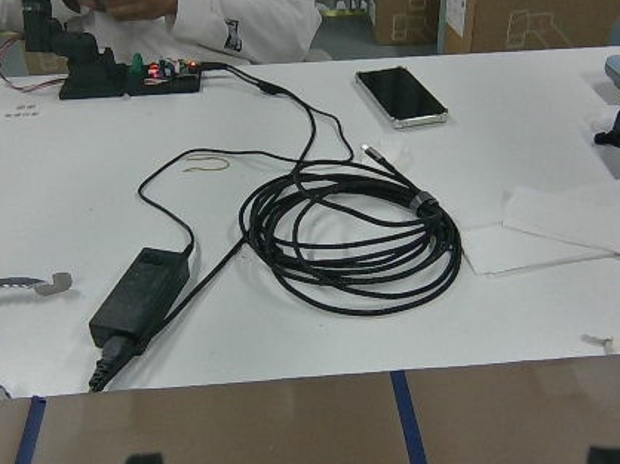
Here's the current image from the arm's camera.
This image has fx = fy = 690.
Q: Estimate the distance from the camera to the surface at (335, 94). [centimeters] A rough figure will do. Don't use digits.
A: ninety-six centimetres
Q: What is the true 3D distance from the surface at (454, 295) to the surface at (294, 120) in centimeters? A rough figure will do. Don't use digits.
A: thirty-seven centimetres
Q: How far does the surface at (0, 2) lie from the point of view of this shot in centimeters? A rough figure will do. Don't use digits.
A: one hundred twenty-five centimetres
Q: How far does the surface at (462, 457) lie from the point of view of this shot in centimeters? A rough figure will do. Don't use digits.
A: forty-one centimetres
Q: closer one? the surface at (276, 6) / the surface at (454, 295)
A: the surface at (454, 295)
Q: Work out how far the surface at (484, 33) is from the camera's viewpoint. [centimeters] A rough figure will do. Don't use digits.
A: two hundred forty-seven centimetres
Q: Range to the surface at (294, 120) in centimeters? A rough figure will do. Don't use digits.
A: ninety centimetres
